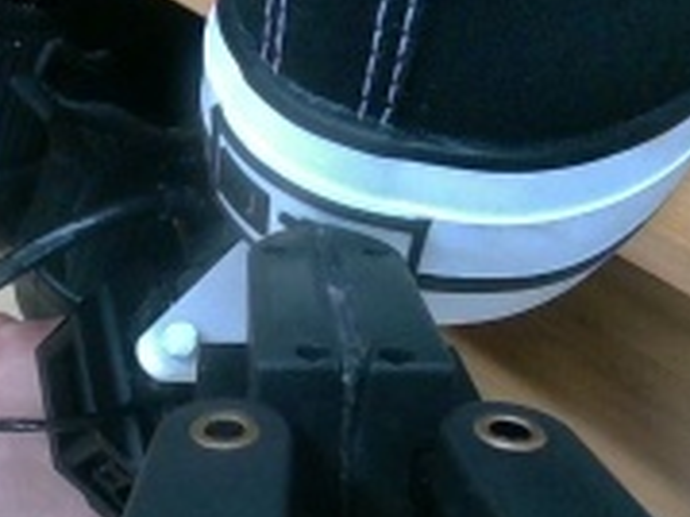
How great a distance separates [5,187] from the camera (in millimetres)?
311

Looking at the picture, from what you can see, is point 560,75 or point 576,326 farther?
point 576,326

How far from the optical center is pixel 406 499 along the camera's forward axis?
0.084 meters

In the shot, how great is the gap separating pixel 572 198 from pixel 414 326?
2.06 inches

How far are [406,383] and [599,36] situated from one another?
0.207 ft

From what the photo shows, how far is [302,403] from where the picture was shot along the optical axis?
8.0 cm

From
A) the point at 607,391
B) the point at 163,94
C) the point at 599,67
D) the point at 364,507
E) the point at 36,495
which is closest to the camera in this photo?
the point at 364,507

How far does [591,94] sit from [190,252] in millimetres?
125

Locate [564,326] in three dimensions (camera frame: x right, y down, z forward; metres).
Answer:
(0.088, 0.027, 0.356)

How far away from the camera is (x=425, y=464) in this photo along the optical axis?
80mm

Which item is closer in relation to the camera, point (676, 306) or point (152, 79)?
point (152, 79)

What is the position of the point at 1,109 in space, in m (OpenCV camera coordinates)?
(-0.126, -0.055, 0.294)

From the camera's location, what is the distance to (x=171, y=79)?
0.279 metres

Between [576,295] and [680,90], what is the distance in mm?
246

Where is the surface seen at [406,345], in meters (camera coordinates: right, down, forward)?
(0.006, 0.009, 0.084)

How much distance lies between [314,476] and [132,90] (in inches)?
8.57

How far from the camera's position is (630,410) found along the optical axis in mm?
336

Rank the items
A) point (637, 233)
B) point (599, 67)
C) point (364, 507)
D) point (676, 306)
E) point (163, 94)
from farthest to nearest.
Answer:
point (676, 306) > point (163, 94) > point (637, 233) > point (599, 67) > point (364, 507)

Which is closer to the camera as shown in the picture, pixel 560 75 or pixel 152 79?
pixel 560 75

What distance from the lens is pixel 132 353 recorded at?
210 mm

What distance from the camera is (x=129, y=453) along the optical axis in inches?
7.85

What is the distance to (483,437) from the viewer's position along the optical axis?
75 mm
